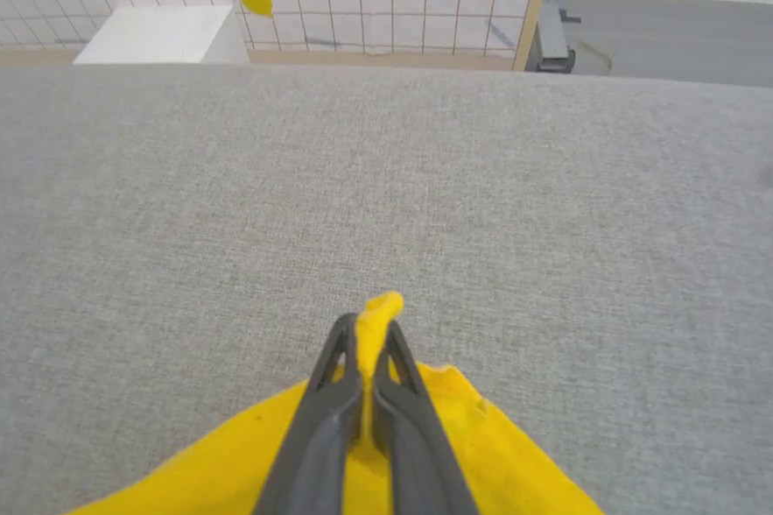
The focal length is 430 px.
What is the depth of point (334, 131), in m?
0.202
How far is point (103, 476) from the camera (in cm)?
12.6
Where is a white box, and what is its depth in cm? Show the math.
Location: (160, 38)
Edges: (94, 35), (240, 34)
Size in the image = √((240 - 94)² + (35 - 34)²) = 146 px
True size ≈ 23.8 cm
Distance = focal length × true size / size in the image = 430 × 23.8 / 146 = 70.1 cm
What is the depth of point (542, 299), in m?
0.145
